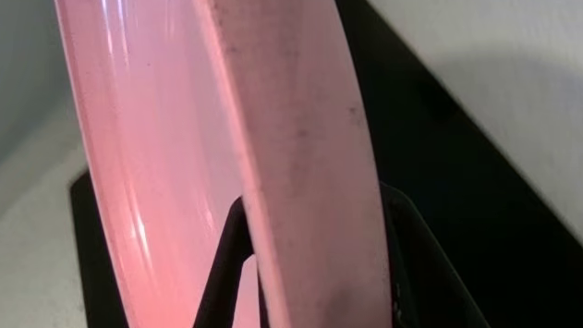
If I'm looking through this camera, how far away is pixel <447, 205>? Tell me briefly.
Depth: 0.331 meters.
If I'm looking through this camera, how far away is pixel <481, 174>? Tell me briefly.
Depth: 0.330 meters.
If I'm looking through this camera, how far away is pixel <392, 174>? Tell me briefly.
Depth: 0.364 meters.
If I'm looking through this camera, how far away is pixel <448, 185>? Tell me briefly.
Depth: 0.338 meters.
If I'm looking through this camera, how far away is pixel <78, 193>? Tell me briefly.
Depth: 0.568 meters.
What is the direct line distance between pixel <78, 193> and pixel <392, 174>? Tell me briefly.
Close to 0.335 meters.
